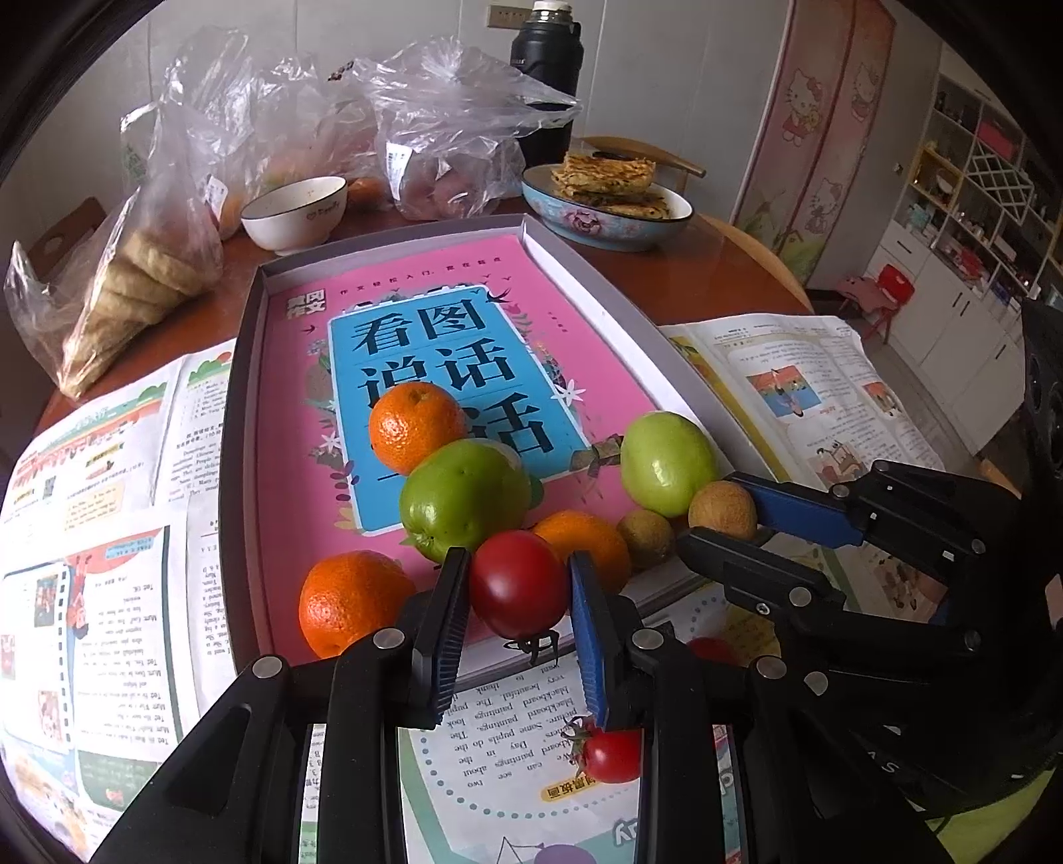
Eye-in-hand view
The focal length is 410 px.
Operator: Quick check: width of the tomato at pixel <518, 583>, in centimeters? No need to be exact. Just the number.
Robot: 3
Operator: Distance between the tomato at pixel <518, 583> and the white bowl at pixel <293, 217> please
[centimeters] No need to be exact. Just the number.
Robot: 36
